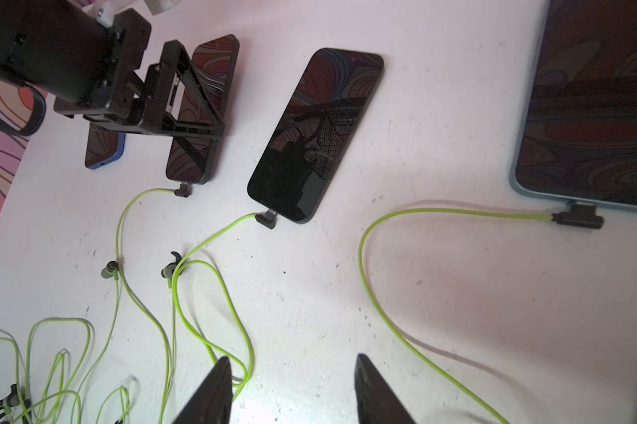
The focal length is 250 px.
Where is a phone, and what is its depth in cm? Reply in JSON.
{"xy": [298, 163], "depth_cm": 22.6}
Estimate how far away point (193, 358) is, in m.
0.228
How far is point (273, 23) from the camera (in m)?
0.287
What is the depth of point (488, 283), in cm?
15.8
